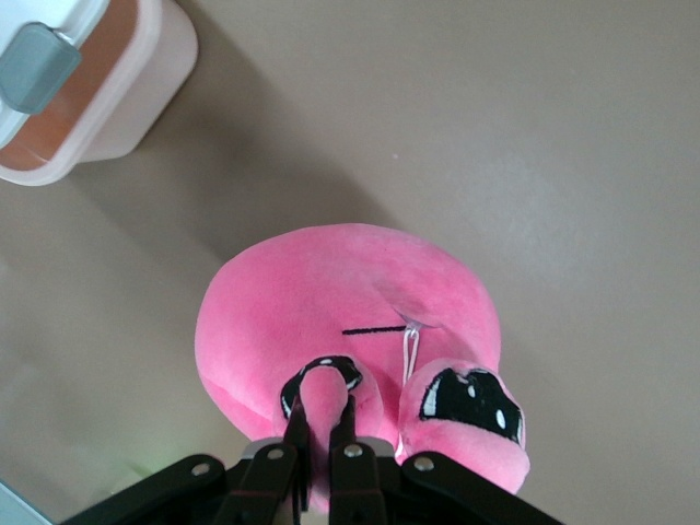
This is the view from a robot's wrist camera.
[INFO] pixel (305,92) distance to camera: 0.48 meters
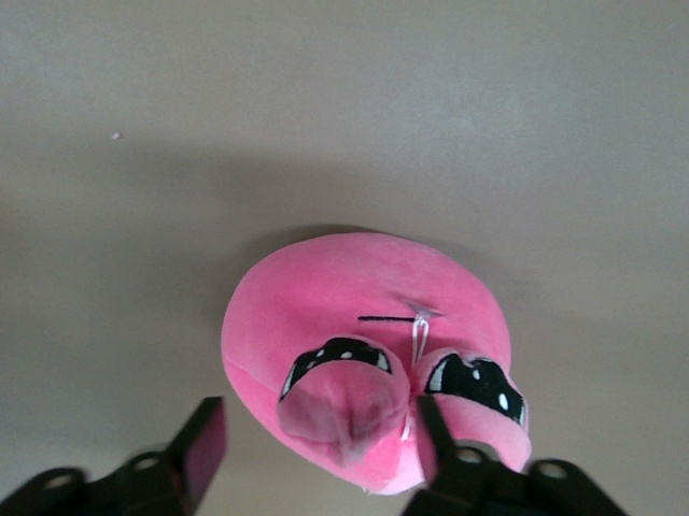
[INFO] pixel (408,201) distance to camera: 0.32 meters
